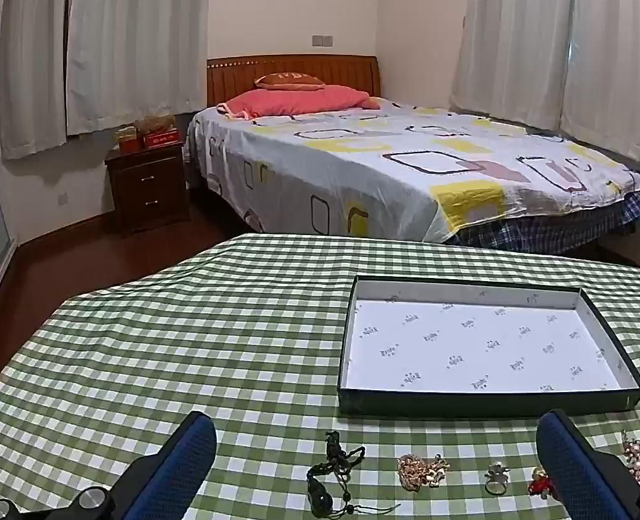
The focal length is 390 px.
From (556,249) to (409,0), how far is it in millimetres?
2319

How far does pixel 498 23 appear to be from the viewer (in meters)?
1.765

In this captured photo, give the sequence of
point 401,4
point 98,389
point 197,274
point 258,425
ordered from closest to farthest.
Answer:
point 258,425 → point 98,389 → point 197,274 → point 401,4

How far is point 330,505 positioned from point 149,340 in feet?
1.039

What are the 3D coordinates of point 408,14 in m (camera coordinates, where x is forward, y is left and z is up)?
(2.408, -0.571, 1.842)

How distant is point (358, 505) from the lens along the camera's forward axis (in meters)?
0.256

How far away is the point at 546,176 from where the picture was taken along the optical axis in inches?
40.75

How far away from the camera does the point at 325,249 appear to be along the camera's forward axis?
705 millimetres

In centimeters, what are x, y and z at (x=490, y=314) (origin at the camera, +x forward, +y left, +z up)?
(47.1, -22.2, -6.9)

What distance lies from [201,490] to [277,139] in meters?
1.215

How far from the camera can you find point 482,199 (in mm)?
774

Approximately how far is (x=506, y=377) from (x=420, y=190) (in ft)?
1.506

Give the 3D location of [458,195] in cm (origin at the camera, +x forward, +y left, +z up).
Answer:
(74.6, -27.6, 13.7)

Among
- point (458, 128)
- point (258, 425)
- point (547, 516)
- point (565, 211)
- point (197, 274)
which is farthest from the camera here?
point (458, 128)

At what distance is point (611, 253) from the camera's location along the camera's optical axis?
61.49 inches

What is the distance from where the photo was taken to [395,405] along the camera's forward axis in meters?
0.329

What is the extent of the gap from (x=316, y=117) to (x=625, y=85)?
154.0 centimetres

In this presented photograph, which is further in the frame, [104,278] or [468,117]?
[468,117]

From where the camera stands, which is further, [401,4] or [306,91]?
[401,4]

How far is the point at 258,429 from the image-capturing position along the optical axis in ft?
1.092

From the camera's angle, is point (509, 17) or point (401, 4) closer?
point (509, 17)

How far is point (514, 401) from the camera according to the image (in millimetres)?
307

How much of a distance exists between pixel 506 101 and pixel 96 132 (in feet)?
7.908
